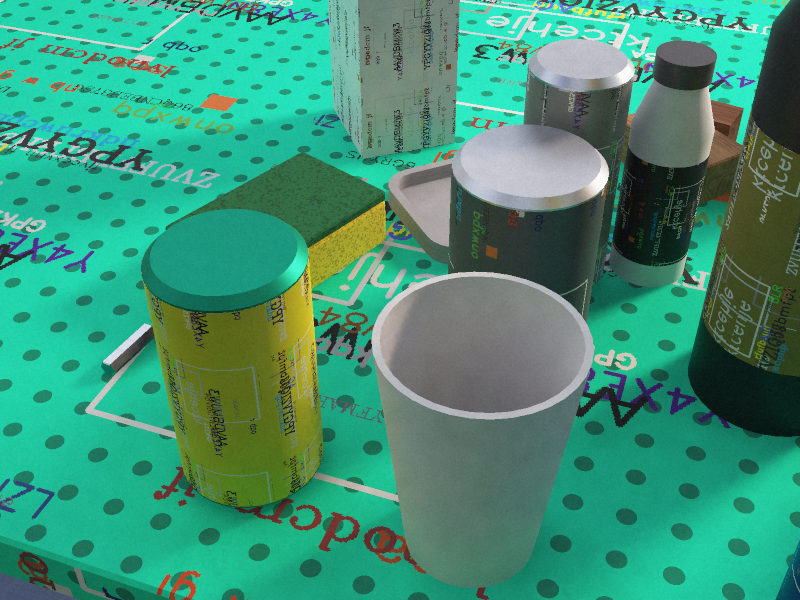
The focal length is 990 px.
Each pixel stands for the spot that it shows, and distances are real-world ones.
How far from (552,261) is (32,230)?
337mm

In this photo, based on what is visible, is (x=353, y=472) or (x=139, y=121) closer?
(x=353, y=472)

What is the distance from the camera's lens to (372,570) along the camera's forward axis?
42.0 cm

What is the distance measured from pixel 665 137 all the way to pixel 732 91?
279 millimetres

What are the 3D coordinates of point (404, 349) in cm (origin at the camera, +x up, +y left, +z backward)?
(-2.0, -0.2, -39.4)

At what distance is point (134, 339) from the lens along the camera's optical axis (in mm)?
523

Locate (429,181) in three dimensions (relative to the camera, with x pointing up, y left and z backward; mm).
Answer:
(78, -19, -650)

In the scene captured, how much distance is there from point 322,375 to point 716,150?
0.299 m

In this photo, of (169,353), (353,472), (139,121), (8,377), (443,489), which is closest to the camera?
(443,489)

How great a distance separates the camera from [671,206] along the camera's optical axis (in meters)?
0.534

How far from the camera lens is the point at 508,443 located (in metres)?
0.343

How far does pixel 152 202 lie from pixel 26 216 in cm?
7.8

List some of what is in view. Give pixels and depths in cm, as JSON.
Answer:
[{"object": "cup", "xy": [477, 459], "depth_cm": 34.9}]

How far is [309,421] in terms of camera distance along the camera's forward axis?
43.3cm

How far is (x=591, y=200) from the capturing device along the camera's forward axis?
450mm

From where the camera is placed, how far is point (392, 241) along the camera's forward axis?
0.604 metres

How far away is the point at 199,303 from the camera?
14.57 inches
